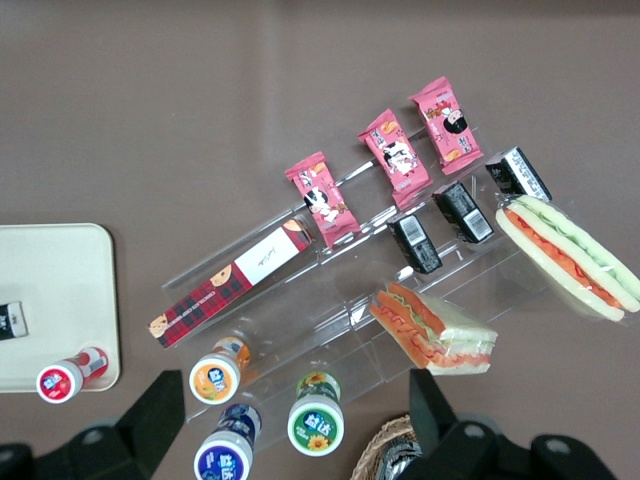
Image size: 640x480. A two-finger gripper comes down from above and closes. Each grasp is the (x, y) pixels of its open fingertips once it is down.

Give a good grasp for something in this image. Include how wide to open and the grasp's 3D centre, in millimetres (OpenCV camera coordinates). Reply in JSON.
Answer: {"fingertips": [[425, 381], [481, 314]], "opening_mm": 85, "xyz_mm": [124, 104, 371]}

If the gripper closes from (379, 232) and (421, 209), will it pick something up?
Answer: Yes

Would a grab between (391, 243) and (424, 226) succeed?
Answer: Yes

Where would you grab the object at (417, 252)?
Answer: [[385, 248], [433, 225]]

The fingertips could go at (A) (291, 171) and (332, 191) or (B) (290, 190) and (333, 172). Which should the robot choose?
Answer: B

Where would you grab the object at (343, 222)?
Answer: [[299, 199], [336, 177]]

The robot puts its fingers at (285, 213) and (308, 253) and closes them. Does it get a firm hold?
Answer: No

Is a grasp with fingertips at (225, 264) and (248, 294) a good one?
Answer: Yes

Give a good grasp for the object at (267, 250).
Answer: [[221, 262], [248, 298]]

